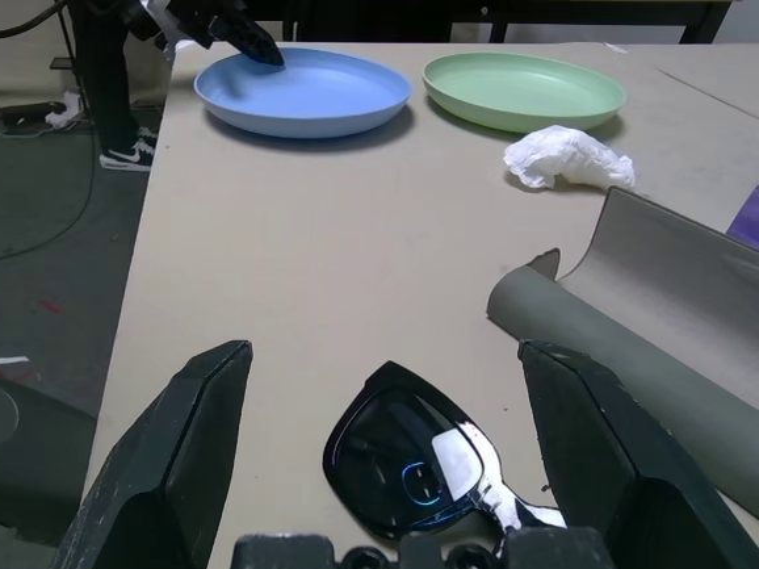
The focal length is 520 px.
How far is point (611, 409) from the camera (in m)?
0.090
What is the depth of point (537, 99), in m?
0.528
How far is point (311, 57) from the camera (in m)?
0.534
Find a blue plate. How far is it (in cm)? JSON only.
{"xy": [326, 95], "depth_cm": 49.5}
